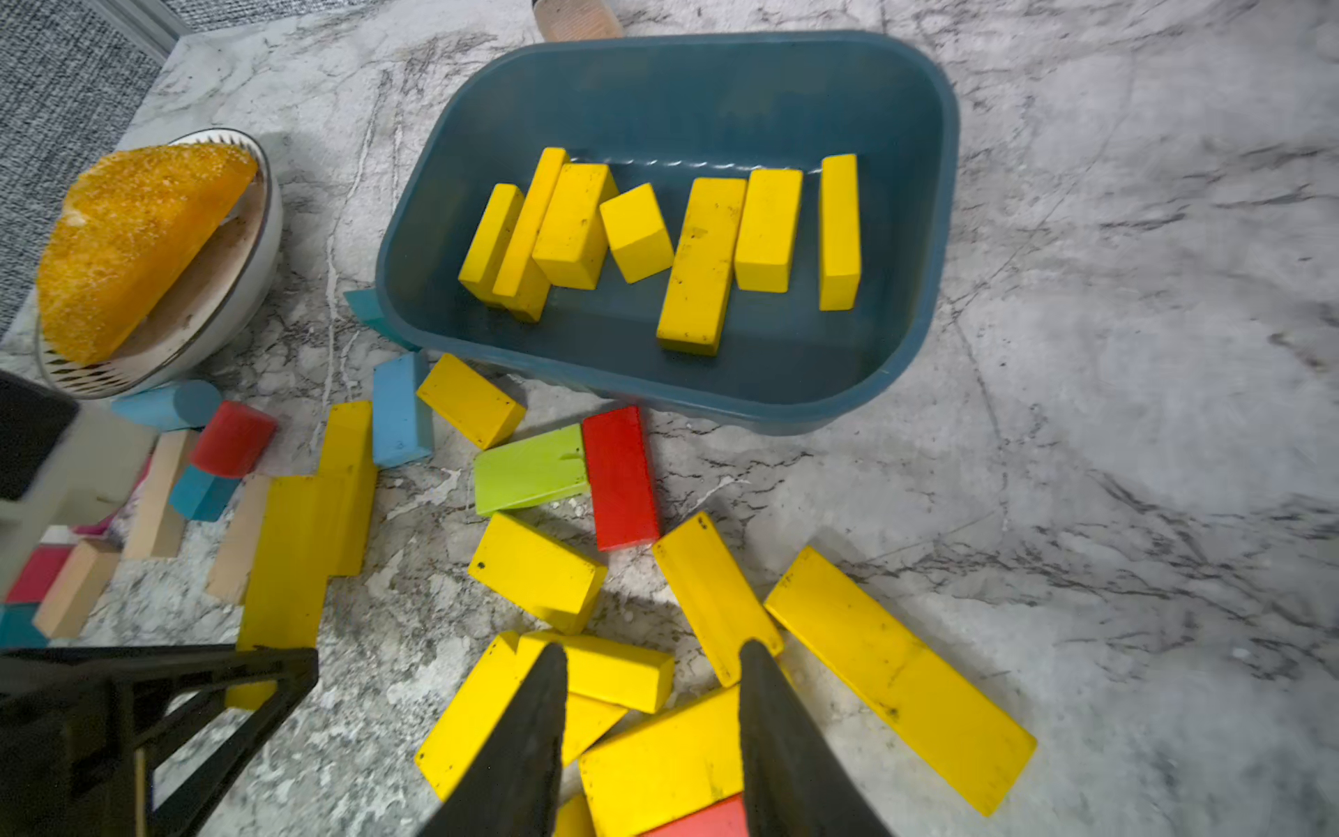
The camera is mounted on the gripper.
To be placed on the blue bin @ 704,106, does the lime-green block @ 532,472 have to go down or up in the frame?

Up

If a person carried the blue bin @ 704,106 to the long yellow bar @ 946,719, would they be moving it farther from the camera or closer to the camera?

Closer

Please say which way the long yellow bar must be moved horizontally for it to be centred in this photo.

Left

In the photo, does the lime-green block @ 532,472 lie right or left of the long yellow bar?

Left

